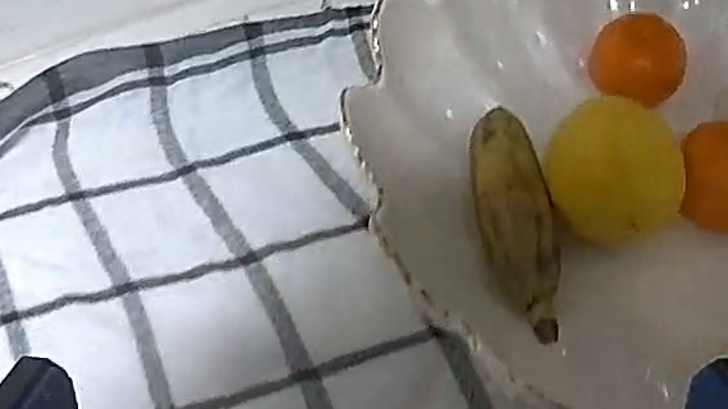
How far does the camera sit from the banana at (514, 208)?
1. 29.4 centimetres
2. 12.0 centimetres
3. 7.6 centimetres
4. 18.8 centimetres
1. 29.4 centimetres

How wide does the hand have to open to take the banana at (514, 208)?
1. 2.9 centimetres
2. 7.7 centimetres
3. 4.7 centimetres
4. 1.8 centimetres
1. 2.9 centimetres

